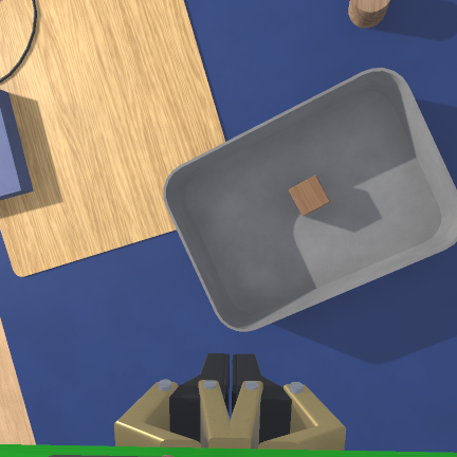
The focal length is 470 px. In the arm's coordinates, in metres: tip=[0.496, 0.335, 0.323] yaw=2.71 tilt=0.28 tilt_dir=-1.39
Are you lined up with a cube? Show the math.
Cube: pixel (309, 196)
Where the gripper would land: (279, 278)
Error right in the image ≈ 0.027 m
Error up in the image ≈ 0.080 m
Image right, in the arm's axes = (cos(yaw), sin(yaw)) = (cos(2.71), sin(2.71)) = (-0.908, 0.418)
Image up, in the arm's axes = (-sin(yaw), cos(yaw)) = (-0.418, -0.908)
Move = error right × image right + error up × image up = 0.027 × (-0.908, 0.418) + 0.080 × (-0.418, -0.908) = (-0.058, -0.061) m
New position = tip + move = (0.496, 0.335) + (-0.058, -0.061) = (0.438, 0.274) m
Distance to move = √((-0.058)² + (-0.061)²) = 0.084 m
Lined up (within 0.02 m)? 0.084 ≥ 0.02, so no
